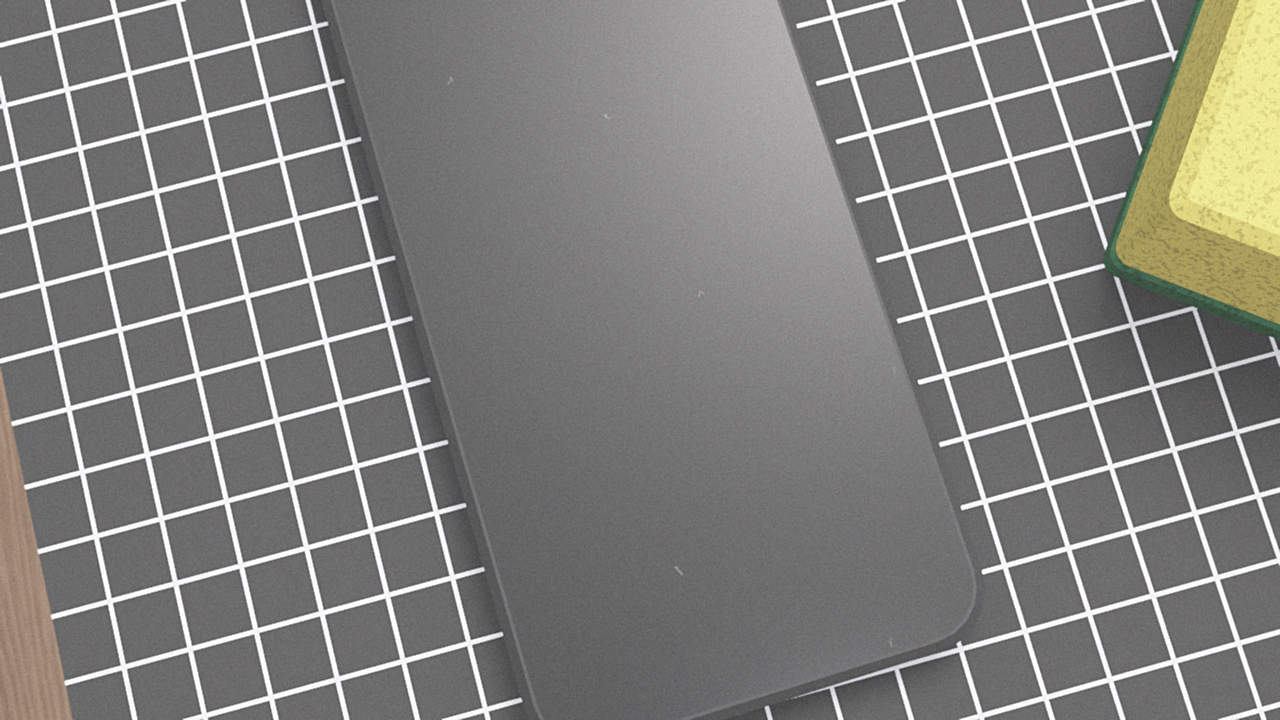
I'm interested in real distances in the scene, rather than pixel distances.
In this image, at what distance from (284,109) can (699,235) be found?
6.8 centimetres

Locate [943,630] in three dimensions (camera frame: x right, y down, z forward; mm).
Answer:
(43, 38, 239)

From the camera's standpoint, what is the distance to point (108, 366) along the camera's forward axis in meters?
0.254

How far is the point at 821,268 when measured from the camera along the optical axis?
0.817ft

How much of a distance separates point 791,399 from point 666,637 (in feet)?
0.127

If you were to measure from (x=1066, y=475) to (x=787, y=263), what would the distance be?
5.2 centimetres

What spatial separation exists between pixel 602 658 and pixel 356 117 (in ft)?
0.291

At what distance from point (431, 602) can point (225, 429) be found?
1.60 inches

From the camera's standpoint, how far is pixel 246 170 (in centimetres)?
26.0

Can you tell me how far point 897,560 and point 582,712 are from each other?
0.163 ft

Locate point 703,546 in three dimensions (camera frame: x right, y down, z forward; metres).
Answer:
(0.009, 0.027, 0.241)

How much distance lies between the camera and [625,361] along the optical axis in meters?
0.246

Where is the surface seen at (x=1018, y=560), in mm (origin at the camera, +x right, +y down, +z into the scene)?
(56, 30, 249)

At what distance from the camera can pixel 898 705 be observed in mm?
245

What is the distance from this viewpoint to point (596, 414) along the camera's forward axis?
24.5 cm

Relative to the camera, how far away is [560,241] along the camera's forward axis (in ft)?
0.819

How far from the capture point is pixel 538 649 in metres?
0.239

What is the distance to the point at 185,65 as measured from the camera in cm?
26.3
